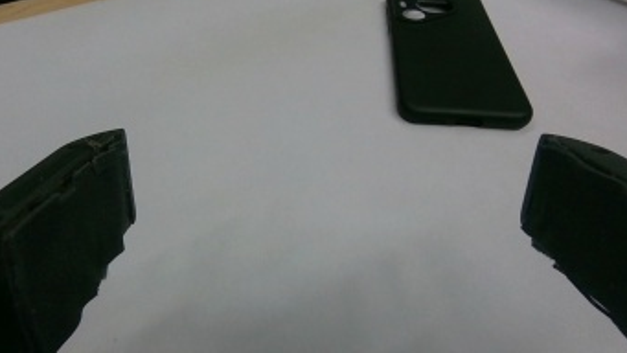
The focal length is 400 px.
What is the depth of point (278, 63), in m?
0.29
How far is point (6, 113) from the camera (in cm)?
25.4
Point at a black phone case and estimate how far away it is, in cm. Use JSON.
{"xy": [460, 89], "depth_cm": 24.5}
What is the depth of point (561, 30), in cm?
30.9
